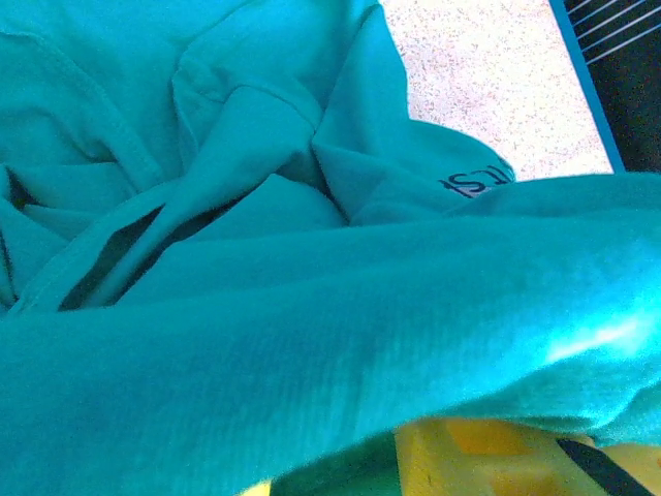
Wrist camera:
the teal soft cloth t-shirt at (259, 342) depth: 5.4 centimetres
pixel (337, 379) observed depth: 4.9 centimetres
pixel (22, 140) z distance from camera: 16.3 centimetres
pixel (224, 53) depth (from camera): 22.9 centimetres
closer to viewer pixel (453, 18) vs pixel (548, 318): Pixel (548, 318)
range the teal soft cloth t-shirt at (259, 342) to pixel (22, 140): 16.9 centimetres
